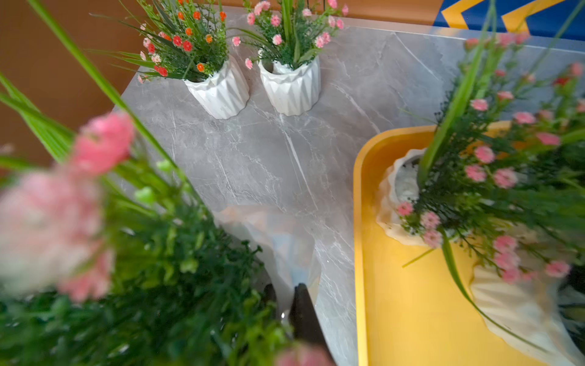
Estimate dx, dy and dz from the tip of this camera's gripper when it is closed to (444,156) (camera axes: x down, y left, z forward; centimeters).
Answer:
(-6.7, -12.5, 6.7)

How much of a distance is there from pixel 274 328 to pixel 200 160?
34.4 cm

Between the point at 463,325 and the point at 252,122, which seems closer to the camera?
the point at 463,325

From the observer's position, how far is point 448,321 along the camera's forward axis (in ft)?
0.75

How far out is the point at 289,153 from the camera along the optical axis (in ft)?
1.09

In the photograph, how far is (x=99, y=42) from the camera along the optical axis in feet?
1.49

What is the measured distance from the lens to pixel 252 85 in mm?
394

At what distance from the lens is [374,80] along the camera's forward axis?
0.34m

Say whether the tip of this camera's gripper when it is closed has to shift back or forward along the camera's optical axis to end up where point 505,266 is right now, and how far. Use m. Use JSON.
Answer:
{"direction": "forward", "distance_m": 0.021}

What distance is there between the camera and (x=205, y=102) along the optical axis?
346mm

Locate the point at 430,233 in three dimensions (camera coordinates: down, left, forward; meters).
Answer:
(0.033, -0.093, 0.131)

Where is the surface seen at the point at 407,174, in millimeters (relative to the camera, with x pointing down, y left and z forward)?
(-4, -121, 204)

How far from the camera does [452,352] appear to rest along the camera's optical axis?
0.722ft

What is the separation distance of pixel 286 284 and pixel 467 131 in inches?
6.53

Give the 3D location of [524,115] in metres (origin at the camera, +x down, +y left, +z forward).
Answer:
(-0.037, -0.149, 0.127)

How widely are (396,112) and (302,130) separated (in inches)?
5.77

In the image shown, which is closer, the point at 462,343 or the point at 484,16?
the point at 462,343

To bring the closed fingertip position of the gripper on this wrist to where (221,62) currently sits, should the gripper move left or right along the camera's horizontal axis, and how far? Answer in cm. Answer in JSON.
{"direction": "left", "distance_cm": 9.7}

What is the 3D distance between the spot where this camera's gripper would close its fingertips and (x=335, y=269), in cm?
19.4

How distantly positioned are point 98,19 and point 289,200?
1.828ft

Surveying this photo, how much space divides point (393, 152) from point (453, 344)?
0.20 meters

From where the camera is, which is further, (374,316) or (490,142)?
(374,316)

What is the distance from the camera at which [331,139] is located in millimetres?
325

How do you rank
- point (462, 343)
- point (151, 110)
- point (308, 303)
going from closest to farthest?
point (308, 303), point (462, 343), point (151, 110)

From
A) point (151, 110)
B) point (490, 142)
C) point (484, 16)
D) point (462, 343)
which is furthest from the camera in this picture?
point (151, 110)

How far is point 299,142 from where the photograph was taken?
0.34m

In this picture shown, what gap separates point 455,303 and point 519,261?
0.509 ft
